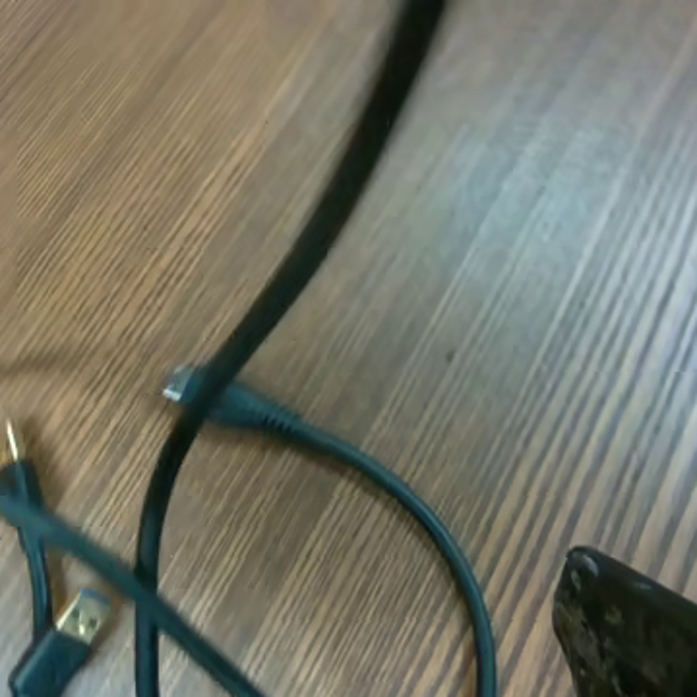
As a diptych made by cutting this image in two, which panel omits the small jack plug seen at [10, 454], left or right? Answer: Right
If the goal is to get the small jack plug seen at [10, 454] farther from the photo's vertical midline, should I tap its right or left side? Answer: Right
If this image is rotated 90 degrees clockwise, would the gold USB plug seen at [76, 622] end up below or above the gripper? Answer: Above
